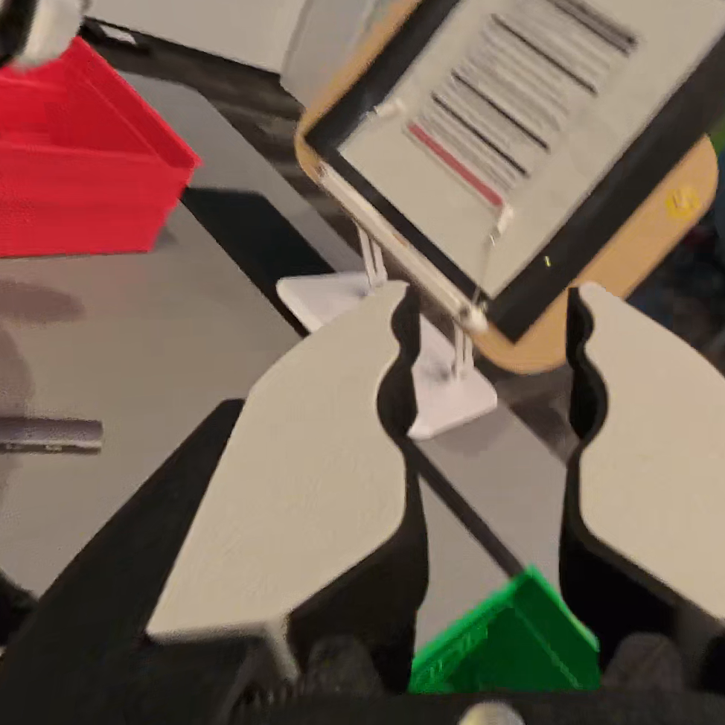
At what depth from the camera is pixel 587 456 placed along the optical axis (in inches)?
3.11

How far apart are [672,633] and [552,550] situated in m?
0.488

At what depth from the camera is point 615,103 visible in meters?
0.421

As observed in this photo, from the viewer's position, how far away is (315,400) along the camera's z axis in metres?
0.098

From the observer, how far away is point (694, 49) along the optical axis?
0.389m

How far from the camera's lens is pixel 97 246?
1.813ft

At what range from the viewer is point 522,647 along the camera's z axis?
1.125ft

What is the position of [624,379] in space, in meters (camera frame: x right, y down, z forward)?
(0.043, 0.003, 0.090)

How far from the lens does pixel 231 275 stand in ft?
2.036

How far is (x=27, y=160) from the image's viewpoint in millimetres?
450

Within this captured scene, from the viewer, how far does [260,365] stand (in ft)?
1.761

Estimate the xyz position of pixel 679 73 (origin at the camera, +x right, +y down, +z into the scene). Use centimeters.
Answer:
(23.7, -21.8, 39.4)

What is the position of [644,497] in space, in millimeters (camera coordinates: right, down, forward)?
(36, 17, 72)
